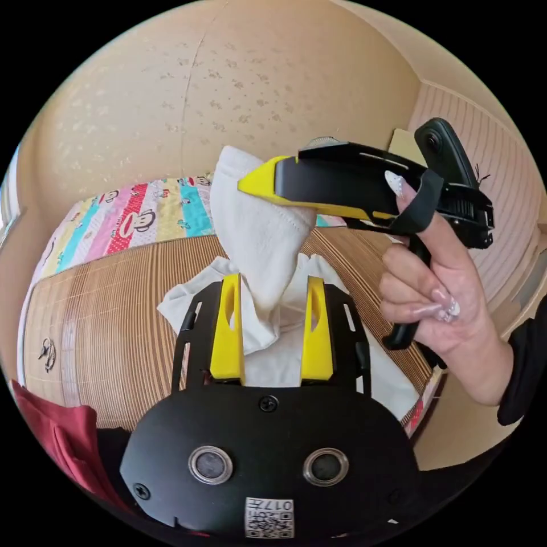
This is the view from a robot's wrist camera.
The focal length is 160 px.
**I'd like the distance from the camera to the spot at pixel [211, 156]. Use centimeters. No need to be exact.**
96 cm or so.

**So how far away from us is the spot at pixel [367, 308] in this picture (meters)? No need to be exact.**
Estimated at 0.57 m.

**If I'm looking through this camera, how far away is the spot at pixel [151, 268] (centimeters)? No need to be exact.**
Estimated at 44 cm.

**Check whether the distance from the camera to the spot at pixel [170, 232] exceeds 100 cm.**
No.

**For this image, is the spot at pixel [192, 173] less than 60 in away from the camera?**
Yes.

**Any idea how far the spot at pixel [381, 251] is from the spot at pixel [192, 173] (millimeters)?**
Somewhere around 1488 mm.

